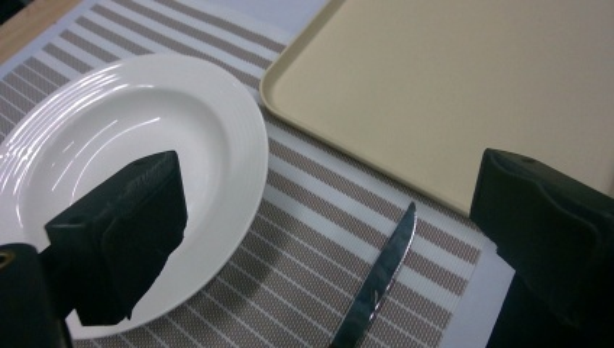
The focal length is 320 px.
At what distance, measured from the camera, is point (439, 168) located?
9.12 inches

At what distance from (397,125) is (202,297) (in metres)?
0.192

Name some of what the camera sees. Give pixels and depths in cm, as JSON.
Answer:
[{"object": "plate", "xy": [115, 135], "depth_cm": 26.2}, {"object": "knife", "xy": [380, 280], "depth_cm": 19.9}]

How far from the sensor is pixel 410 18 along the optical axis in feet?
0.994

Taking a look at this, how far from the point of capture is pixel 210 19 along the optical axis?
1.084 feet

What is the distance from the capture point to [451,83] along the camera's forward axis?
266mm

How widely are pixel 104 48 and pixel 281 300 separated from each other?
0.312 meters

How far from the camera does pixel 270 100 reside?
269 mm

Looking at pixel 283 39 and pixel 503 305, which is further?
pixel 283 39

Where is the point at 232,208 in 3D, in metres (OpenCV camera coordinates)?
(-0.049, 0.022, 0.206)

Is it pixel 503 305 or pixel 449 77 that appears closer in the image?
pixel 503 305

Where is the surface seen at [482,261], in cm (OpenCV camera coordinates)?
(11.4, 5.7, 20.4)

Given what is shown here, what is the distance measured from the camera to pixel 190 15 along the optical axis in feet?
1.103

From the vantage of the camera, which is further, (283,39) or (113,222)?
(283,39)

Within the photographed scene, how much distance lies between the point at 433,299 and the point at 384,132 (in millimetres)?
125

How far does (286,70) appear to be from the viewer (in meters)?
0.283

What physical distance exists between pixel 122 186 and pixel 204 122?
19.0 cm

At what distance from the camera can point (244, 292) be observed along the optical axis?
0.682 ft
